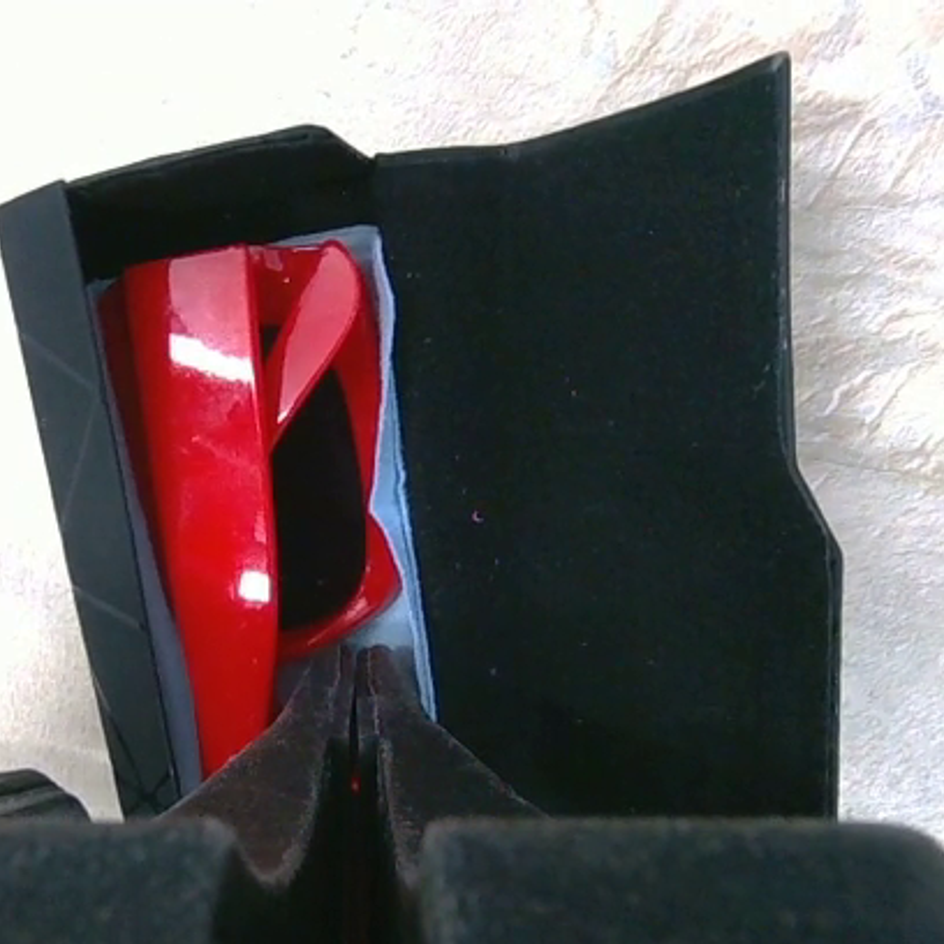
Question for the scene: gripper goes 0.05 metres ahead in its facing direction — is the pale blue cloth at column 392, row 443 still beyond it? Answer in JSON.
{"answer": false}

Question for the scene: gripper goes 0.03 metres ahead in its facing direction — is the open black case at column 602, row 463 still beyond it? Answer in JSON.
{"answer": false}

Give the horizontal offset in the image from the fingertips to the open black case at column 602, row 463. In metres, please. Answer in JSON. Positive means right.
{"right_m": 0.035}

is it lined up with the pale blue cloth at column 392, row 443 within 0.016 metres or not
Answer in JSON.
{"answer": false}

